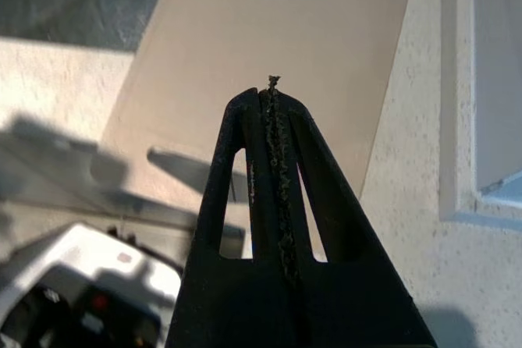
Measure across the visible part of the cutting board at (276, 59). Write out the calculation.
Physical span ≈ 25.9 cm
Opposite edges: (147, 29), (386, 85)
Span in the image = √((386 - 147)² + (85 - 29)²) = 245 px
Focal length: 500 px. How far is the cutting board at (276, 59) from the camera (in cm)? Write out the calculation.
Depth = focal length × physical span / span in the image = 500 × 25.9 / 245 = 52.9 cm
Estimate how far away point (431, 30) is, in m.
0.522
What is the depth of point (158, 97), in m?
0.522
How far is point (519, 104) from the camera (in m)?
0.363
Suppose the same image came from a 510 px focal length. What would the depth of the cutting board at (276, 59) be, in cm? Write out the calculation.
Depth = focal length × physical span / span in the image = 510 × 25.9 / 245 = 53.9 cm
